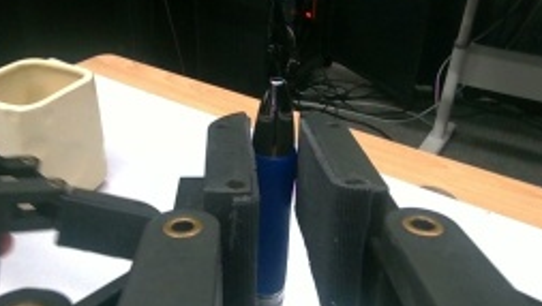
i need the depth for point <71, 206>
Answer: 18.0 cm
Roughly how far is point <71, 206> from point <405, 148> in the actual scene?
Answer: 43.1 cm
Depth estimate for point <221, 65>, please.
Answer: 179.0 cm
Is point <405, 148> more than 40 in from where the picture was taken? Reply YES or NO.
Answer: NO
